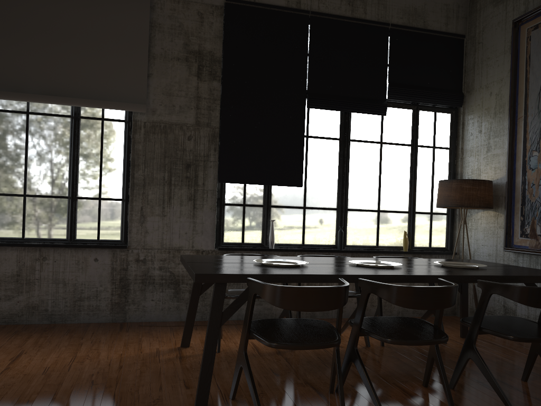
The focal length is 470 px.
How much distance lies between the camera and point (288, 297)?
3.16 m

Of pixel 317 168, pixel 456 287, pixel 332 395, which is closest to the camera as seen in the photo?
pixel 456 287

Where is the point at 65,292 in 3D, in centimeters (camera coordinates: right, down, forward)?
(-259, 93, 592)

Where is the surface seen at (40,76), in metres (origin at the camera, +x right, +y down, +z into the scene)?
(-2.84, -1.74, 5.78)

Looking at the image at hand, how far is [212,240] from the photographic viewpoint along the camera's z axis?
638 cm

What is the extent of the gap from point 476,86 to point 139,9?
4987 mm

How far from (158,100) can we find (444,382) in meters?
4.72

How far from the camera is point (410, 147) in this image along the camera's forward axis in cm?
724

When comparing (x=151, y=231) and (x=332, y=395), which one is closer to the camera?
(x=332, y=395)

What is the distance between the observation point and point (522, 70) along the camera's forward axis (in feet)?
20.2

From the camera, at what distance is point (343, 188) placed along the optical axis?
6941 millimetres

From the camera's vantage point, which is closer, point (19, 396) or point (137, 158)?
point (19, 396)

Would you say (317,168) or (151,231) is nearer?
(151,231)

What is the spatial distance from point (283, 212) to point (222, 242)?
98 cm

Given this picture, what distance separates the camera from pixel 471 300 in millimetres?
7042

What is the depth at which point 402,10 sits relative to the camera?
7.07 metres

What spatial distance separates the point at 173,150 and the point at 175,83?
89 centimetres

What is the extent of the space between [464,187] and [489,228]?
869mm

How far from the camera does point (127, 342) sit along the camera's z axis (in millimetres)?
5185

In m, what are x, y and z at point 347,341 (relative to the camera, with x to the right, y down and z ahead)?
(0.91, 1.47, 5.56)

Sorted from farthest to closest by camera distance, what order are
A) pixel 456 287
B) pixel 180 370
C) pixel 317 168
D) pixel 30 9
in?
pixel 317 168 > pixel 30 9 > pixel 180 370 > pixel 456 287

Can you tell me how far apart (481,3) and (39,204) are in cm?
693

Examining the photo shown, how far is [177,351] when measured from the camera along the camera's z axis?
16.1ft
